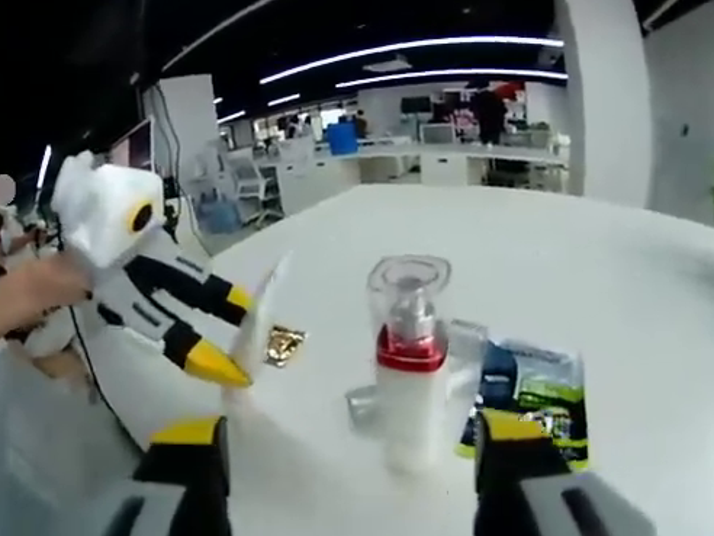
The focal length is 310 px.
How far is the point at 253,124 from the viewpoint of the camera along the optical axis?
5.042 meters

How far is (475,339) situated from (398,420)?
0.545 feet

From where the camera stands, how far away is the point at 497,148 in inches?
99.60

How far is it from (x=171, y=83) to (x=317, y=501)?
5.276 meters

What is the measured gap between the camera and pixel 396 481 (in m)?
0.191

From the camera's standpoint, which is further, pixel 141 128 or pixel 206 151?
pixel 206 151

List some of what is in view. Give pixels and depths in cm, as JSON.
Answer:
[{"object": "gold sachet", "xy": [283, 347], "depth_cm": 36.2}, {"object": "green packet", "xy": [530, 397], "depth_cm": 23.2}, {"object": "tube", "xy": [266, 297], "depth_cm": 18.5}, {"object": "small silver cap", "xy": [363, 407], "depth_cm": 24.8}]

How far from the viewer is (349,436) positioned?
0.779ft

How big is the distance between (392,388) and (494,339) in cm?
21.4

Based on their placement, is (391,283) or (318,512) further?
(318,512)

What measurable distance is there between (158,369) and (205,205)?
142.44 inches

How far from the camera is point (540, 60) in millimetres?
3699

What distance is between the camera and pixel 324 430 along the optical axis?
9.69 inches

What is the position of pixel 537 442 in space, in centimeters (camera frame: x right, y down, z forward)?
(6.1, 5.7, 7.6)

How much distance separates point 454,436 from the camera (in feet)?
0.724

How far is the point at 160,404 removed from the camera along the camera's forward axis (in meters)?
0.278

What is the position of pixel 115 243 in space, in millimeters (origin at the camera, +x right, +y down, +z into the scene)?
(-156, -18, 151)

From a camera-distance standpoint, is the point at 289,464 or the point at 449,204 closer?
the point at 289,464
